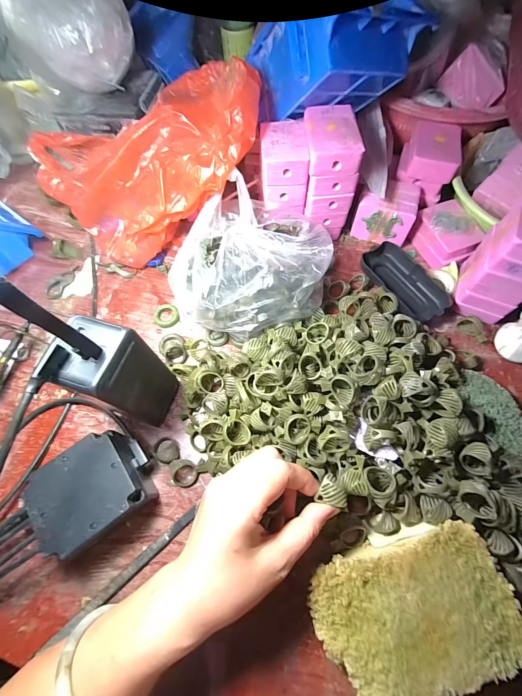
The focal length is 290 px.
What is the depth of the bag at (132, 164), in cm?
35.4
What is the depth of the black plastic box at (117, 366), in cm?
25.9
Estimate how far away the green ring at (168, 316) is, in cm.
36.3
